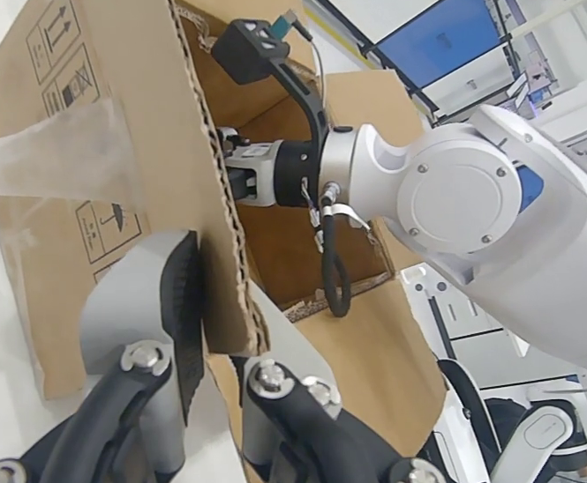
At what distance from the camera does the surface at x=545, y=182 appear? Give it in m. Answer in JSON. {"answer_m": 0.300}
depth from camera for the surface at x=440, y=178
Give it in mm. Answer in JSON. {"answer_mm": 295}
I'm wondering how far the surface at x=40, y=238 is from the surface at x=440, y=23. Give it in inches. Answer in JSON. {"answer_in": 180.7}
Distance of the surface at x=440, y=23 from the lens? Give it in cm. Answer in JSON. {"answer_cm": 413.7}
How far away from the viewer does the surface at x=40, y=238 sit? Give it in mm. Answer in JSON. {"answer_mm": 246}
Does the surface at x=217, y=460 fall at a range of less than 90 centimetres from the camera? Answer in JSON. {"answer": true}
